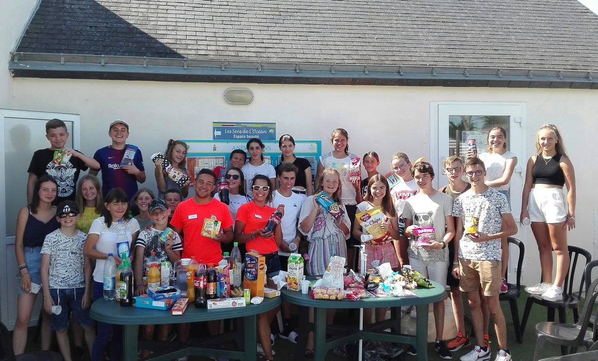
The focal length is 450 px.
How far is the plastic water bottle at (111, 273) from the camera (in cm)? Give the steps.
Edge pixels: (111, 253), (108, 300)
Physical size ≈ 38.0 cm
Size in pixels = √((111 − 108)² + (300 − 253)²) = 47 px
Distance from the camera = focal length × physical size / size in pixels = 450 × 38.0 / 47 = 363.8 cm
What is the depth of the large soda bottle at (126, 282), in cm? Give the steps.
Edge pixels: (126, 259), (126, 306)
Physical size ≈ 36.2 cm
Size in pixels = 306 − 259 = 47 px
Distance from the camera = focal length × physical size / size in pixels = 450 × 36.2 / 47 = 346.6 cm
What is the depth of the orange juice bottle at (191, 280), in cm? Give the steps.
Edge pixels: (193, 257), (188, 301)
Physical size ≈ 35.1 cm
Size in pixels = √((193 − 188)² + (301 − 257)²) = 44 px
Distance from the camera = focal length × physical size / size in pixels = 450 × 35.1 / 44 = 359.0 cm
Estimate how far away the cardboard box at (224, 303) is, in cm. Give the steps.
Edge pixels: (207, 304), (245, 301)
Physical size ≈ 29.7 cm
Size in pixels = √((245 − 207)² + (304 − 301)²) = 38 px
Distance from the camera = focal length × physical size / size in pixels = 450 × 29.7 / 38 = 351.7 cm
